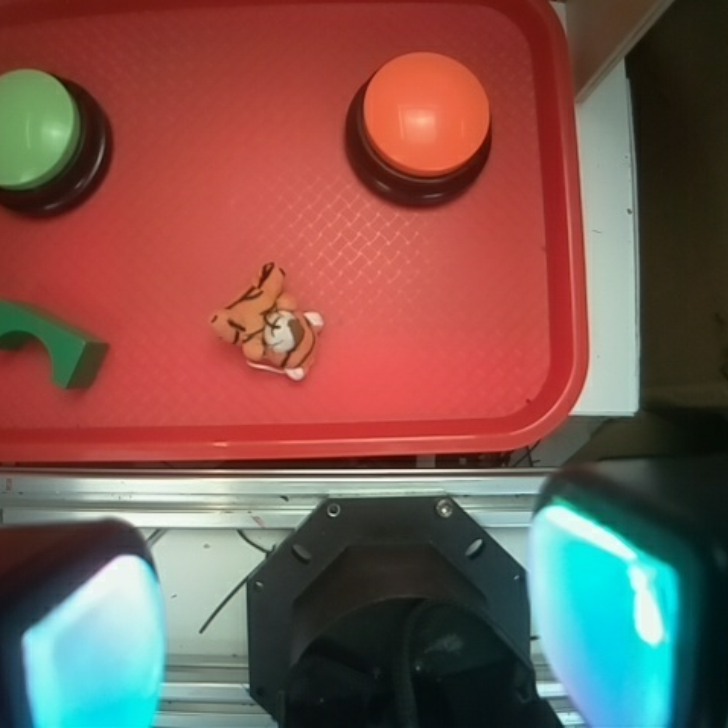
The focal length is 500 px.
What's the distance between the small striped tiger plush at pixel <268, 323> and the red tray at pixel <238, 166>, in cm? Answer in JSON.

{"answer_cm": 10.5}

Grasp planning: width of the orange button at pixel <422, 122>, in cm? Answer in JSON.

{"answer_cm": 7.0}

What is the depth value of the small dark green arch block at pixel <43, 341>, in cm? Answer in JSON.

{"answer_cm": 28.7}

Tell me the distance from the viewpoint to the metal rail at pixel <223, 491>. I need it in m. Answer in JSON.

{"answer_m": 0.281}

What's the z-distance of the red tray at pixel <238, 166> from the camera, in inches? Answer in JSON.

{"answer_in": 11.6}

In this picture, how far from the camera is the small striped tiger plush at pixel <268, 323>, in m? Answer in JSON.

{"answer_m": 0.260}

